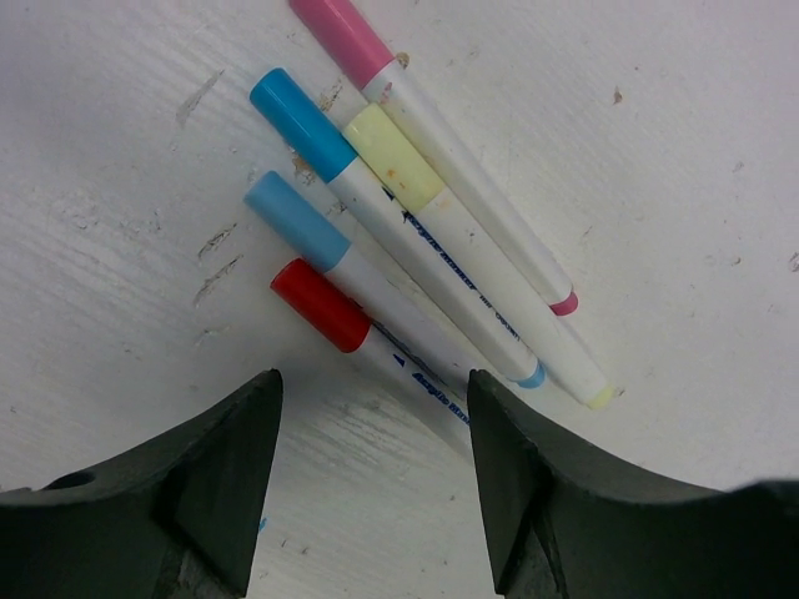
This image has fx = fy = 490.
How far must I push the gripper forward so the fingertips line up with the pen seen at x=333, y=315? About 0.011 meters along the axis.
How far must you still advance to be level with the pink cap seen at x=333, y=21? 0.057 meters forward.
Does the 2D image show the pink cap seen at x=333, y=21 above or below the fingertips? In the 2D image, the pink cap seen at x=333, y=21 is above the fingertips.
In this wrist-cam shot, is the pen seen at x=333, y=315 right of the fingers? no
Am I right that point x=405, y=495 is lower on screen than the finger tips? Yes.
